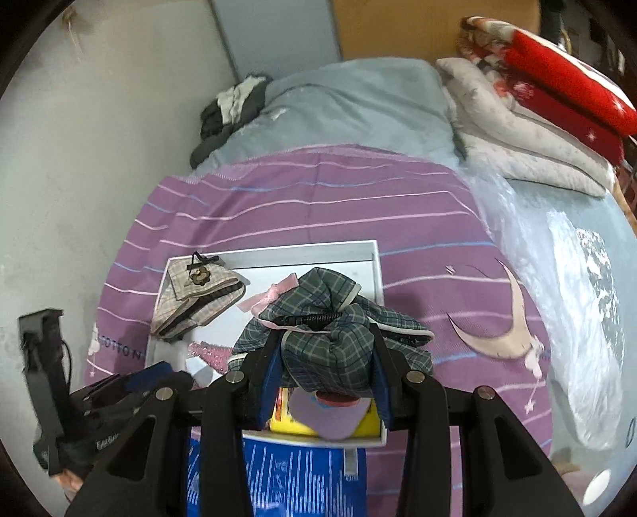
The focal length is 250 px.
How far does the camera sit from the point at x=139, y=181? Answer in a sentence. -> The point at x=139, y=181 appears at a camera distance of 45.5cm.
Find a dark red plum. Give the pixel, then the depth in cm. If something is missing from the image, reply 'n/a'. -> n/a
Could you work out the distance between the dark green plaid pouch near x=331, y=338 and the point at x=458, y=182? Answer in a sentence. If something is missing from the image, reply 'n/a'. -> The vector from the dark green plaid pouch near x=331, y=338 to the point at x=458, y=182 has a length of 33.3cm.
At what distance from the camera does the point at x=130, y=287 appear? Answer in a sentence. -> The distance between the camera and the point at x=130, y=287 comes out to 27.7cm.
